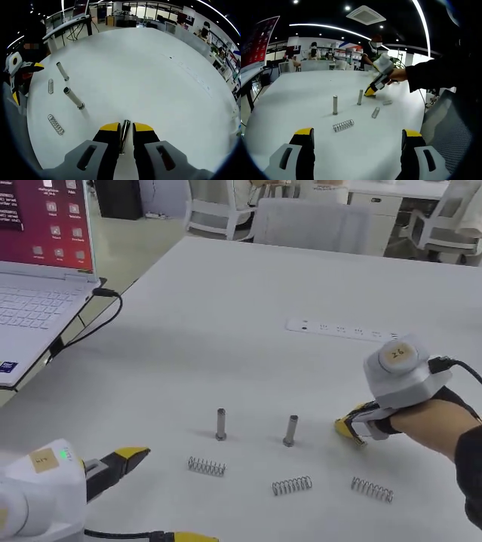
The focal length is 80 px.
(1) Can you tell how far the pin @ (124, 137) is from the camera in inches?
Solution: Roughly 4 inches
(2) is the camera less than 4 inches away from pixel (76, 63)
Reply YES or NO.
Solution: NO
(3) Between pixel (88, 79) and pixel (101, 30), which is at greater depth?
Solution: Pixel (101, 30)
